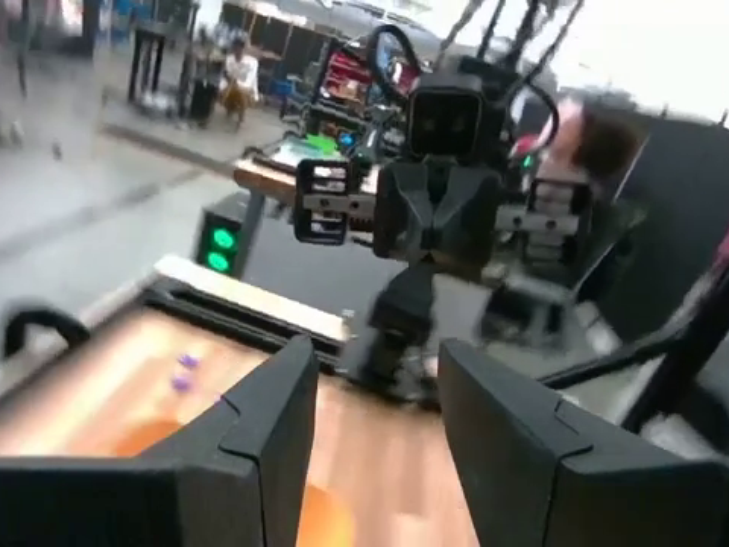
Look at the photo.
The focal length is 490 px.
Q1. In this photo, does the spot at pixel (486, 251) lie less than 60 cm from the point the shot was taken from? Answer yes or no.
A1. yes

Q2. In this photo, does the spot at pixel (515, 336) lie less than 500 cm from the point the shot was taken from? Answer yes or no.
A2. yes

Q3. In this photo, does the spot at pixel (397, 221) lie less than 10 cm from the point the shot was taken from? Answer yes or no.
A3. no

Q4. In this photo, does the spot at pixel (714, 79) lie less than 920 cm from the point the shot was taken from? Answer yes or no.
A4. yes

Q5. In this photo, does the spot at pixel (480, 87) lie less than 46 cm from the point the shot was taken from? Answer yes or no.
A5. yes

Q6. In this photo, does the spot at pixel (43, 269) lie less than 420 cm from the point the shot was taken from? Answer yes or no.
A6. yes

